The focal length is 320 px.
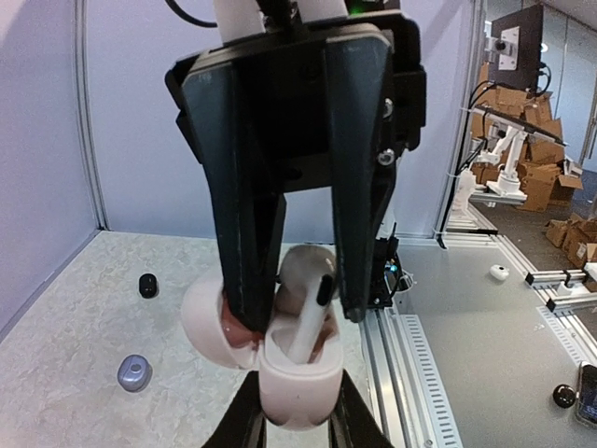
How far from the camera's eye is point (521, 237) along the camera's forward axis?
2.500 m

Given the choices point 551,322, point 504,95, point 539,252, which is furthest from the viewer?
point 504,95

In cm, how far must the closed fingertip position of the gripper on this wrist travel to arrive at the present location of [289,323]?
2.9

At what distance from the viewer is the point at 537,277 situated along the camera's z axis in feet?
2.188

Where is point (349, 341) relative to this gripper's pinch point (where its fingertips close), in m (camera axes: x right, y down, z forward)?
(0.095, 0.163, 0.440)

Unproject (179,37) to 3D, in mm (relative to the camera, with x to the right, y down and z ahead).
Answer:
(-285, -445, 658)

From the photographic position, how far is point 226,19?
10.4cm

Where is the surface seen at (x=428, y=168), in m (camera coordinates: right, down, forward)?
(0.355, -0.137, 0.795)

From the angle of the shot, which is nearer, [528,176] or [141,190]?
[141,190]

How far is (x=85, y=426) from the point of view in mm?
325

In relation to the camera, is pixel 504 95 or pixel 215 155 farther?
pixel 504 95

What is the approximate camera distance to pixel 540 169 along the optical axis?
3.010m

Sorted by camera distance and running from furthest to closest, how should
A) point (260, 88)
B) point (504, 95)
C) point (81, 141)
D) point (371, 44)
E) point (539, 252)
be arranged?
1. point (504, 95)
2. point (539, 252)
3. point (81, 141)
4. point (260, 88)
5. point (371, 44)

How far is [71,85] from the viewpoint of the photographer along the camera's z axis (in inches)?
25.91

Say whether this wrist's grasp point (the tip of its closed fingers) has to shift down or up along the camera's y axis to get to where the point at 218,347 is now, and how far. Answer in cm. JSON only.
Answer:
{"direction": "up", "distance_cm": 2.1}

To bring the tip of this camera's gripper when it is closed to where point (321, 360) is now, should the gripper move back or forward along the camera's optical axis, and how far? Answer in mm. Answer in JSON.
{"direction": "back", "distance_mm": 25}

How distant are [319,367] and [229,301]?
2.7 cm

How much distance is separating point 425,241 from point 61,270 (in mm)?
989

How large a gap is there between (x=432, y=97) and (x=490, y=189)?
774 mm

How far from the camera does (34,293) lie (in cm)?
54.9

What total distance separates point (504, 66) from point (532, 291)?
586mm

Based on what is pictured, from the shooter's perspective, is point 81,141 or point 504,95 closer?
point 81,141

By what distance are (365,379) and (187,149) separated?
67.4 cm

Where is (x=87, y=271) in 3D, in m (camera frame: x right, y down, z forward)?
(-0.503, 0.124, 0.649)

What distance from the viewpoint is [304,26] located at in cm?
10.2

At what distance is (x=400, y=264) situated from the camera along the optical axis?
0.716 meters

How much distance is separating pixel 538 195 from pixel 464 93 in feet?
11.389
